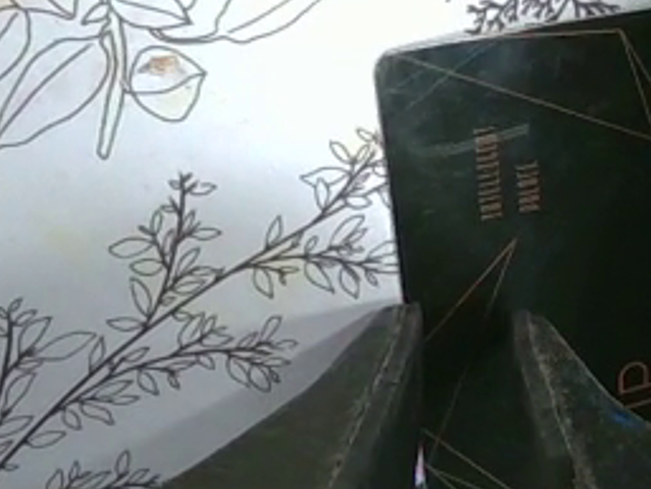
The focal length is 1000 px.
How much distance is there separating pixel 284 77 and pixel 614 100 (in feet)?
0.172

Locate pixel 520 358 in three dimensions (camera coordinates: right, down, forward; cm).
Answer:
(2.7, 1.5, 13.3)

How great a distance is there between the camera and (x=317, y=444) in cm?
9.4

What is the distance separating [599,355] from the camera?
167 millimetres

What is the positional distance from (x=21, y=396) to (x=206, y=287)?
0.027 meters

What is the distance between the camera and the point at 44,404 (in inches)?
5.42

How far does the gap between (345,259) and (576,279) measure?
4.1cm

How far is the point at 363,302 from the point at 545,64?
0.145 feet

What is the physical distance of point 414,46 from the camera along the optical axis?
0.134 meters

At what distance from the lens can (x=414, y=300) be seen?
0.150 meters

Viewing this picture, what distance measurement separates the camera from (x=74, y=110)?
0.407 feet

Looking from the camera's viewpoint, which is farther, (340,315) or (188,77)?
(340,315)

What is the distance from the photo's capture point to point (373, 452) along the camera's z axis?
10.2cm

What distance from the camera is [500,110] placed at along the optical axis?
142 millimetres

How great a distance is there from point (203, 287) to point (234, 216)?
0.011 m

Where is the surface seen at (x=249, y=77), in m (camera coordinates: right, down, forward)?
(-0.009, -0.021, 0.129)

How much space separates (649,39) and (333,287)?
0.061 meters

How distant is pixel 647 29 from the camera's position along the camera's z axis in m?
0.145

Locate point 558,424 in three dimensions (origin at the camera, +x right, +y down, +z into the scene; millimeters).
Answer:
(23, 18, 98)
